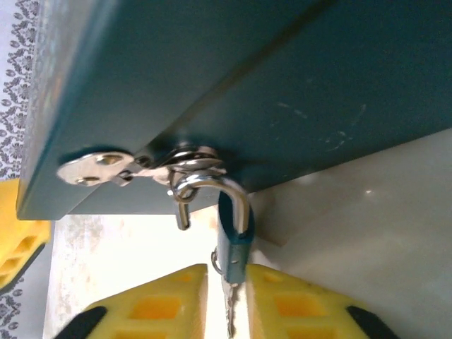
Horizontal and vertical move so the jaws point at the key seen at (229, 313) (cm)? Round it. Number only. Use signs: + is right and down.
0, 3
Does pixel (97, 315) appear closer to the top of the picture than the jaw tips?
no
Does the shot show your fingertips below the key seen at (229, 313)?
no
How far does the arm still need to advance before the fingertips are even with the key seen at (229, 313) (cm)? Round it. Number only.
1
